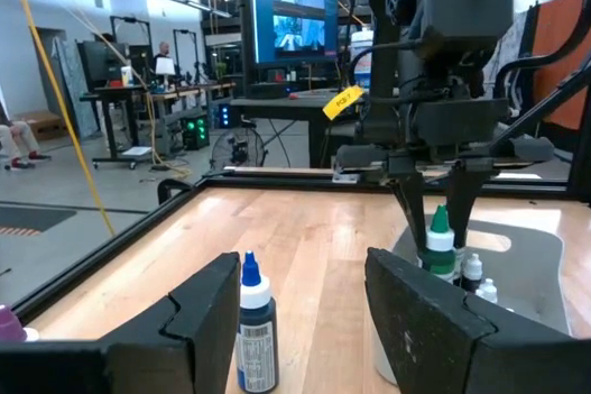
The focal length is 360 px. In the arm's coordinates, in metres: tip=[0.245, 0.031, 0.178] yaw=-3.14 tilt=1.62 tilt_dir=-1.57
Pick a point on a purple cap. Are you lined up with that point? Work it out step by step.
Purple cap: pixel (8, 322)
Where the gripper would land if lowered vertically: below the image
Offset right in the image ≈ -0.174 m
Offset up in the image ≈ 0.090 m
Image right, in the arm's axes = (cos(yaw), sin(yaw)) = (cos(-3.14), sin(-3.14)) = (-1.000, -0.002)
Image up, in the arm's axes = (-sin(yaw), cos(yaw)) = (0.002, -1.000)
Move = offset right * image right + offset up * image up = -0.174 * (-1.000, -0.002) + 0.090 * (0.002, -1.000) = (0.174, -0.090) m
Target = tip + move = (0.245, 0.031) + (0.174, -0.090) = (0.419, -0.059) m
Distance to move = sqrt(0.174^2 + (-0.090)^2) = 0.196 m
Lined up (within 0.02 m)? 0.196 >= 0.02, so no
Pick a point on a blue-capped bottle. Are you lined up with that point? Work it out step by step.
Blue-capped bottle: pixel (255, 326)
Where the gripper would land if lowered vertically: below the image
Offset right in the image ≈ -0.024 m
Offset up in the image ≈ 0.136 m
Image right, in the arm's axes = (cos(yaw), sin(yaw)) = (cos(-3.14), sin(-3.14)) = (-1.000, -0.002)
Image up, in the arm's axes = (-sin(yaw), cos(yaw)) = (0.002, -1.000)
Move = offset right * image right + offset up * image up = -0.024 * (-1.000, -0.002) + 0.136 * (0.002, -1.000) = (0.024, -0.136) m
Target = tip + move = (0.245, 0.031) + (0.024, -0.136) = (0.269, -0.105) m
Distance to move = sqrt(0.024^2 + (-0.136)^2) = 0.138 m
Lined up (within 0.02 m)? 0.138 >= 0.02, so no
